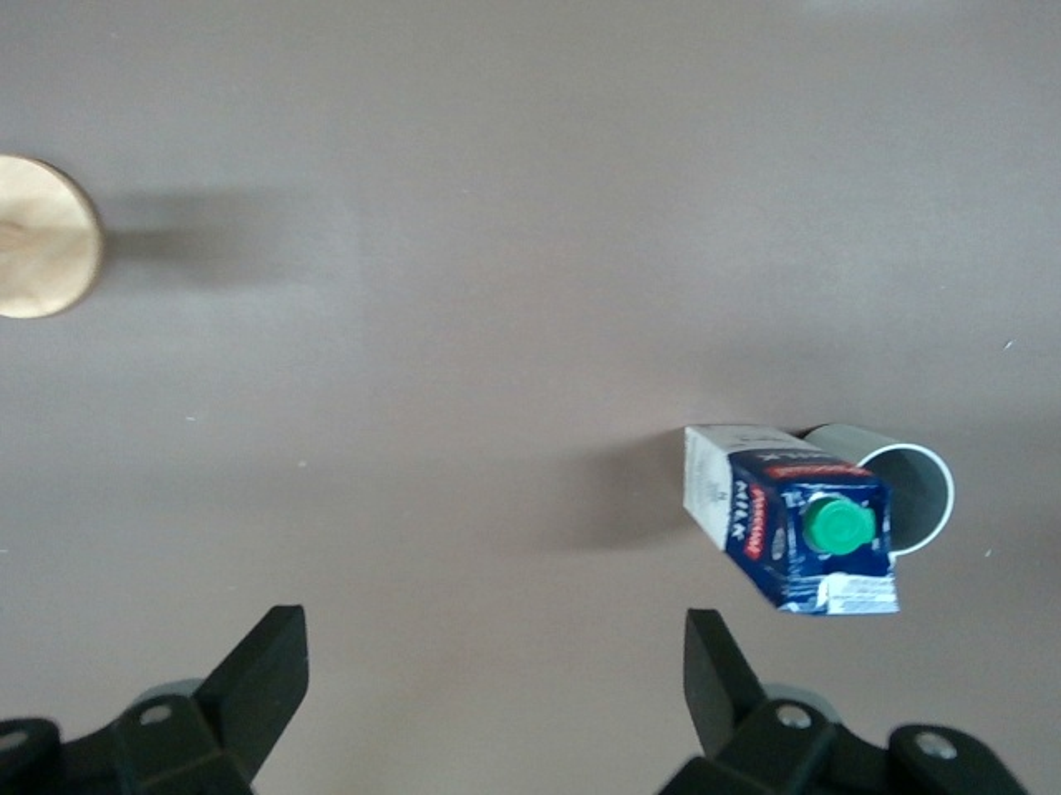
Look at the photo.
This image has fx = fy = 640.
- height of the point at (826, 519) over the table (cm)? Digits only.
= 20.3
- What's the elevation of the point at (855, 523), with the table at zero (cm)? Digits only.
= 20.3
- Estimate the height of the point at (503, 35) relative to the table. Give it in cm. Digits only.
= 0.0
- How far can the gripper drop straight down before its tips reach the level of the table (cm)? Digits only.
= 38.3
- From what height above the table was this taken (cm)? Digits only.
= 53.5
